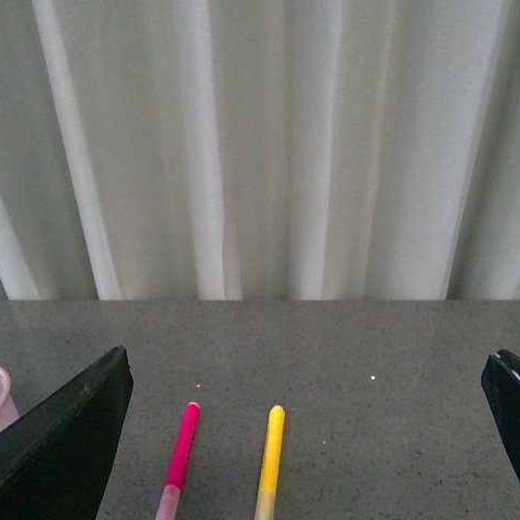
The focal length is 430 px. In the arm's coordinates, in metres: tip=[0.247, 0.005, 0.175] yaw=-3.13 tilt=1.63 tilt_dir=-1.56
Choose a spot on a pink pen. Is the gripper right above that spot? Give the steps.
Pink pen: at (191, 419)
Where the gripper would land: below the picture
Gap right in the picture ≈ -0.092 m
Gap up in the picture ≈ 0.240 m
Picture right, in the arm's axes = (cos(yaw), sin(yaw)) = (cos(-3.13), sin(-3.13)) = (-1.000, -0.012)
Picture up, in the arm's axes = (-sin(yaw), cos(yaw)) = (0.012, -1.000)
Move = gap right · picture right + gap up · picture up = -0.092 · (-1.000, -0.012) + 0.240 · (0.012, -1.000) = (0.095, -0.239) m
Goal = tip + move = (0.247, 0.005) + (0.095, -0.239) = (0.342, -0.234) m
Length of the move = √(0.095² + (-0.239)²) = 0.257 m
Lined up (within 0.02 m)? 0.257 ≥ 0.02, so no
